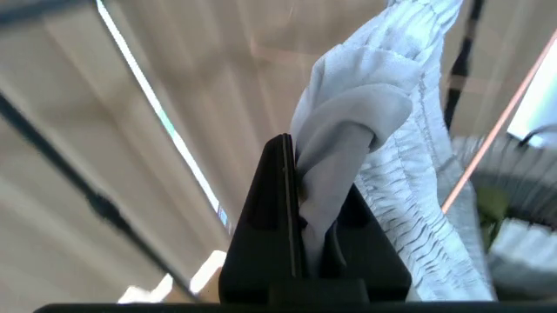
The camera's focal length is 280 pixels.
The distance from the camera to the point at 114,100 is 67 centimeters.
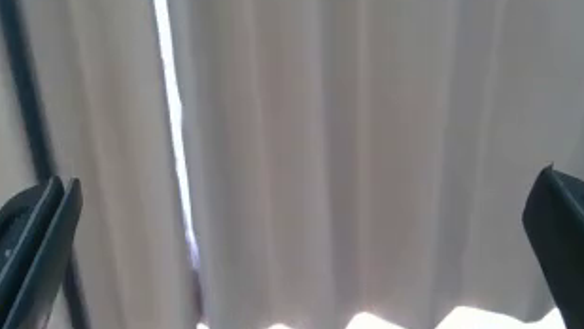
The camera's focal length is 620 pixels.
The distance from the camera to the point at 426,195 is 102 centimeters.
